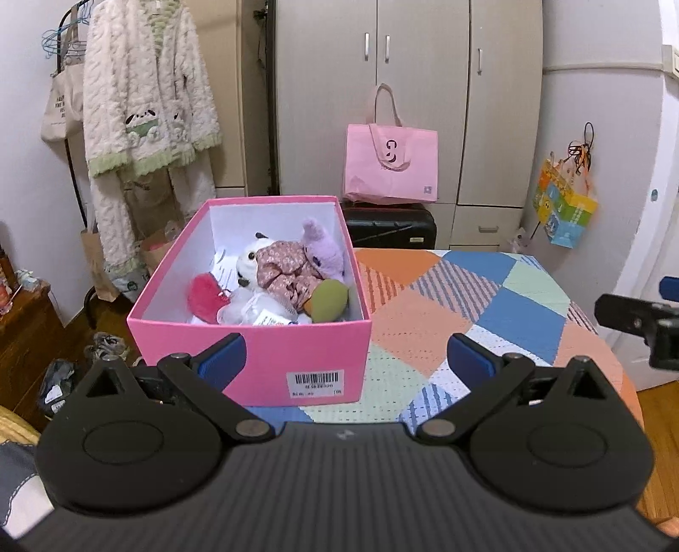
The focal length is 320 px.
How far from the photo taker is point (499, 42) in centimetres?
88.5

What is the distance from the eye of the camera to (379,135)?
1015mm

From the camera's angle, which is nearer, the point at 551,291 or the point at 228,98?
the point at 551,291

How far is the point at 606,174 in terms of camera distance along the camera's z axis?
0.697 m

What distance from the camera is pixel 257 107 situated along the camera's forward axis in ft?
3.967

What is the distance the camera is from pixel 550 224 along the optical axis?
2.925 ft

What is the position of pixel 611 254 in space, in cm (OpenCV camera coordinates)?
(80.0, -2.1, 69.2)

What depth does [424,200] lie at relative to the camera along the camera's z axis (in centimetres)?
103.0

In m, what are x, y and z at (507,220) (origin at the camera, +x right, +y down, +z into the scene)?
(0.734, -0.185, 1.272)

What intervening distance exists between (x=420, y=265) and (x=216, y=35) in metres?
1.166

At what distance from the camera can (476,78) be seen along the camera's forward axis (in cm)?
96.8

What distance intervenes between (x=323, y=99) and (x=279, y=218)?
2.392ft

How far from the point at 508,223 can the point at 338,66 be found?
0.968 m

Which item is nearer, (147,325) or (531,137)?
(147,325)

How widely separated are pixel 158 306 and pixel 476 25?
50.70 inches

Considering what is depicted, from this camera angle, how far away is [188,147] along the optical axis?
977 millimetres

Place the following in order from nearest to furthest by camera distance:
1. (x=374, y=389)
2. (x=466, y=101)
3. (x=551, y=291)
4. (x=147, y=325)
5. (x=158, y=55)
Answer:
(x=147, y=325) → (x=374, y=389) → (x=551, y=291) → (x=158, y=55) → (x=466, y=101)

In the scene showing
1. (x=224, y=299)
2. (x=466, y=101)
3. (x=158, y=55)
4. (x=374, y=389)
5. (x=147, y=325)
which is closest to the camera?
(x=147, y=325)

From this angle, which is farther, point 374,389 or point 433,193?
point 433,193

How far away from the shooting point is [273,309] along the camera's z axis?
1.145 feet

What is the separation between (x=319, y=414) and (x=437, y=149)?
96.9 cm

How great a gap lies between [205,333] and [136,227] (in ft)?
4.562

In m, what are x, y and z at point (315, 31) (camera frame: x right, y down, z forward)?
(-0.095, -0.796, 0.881)
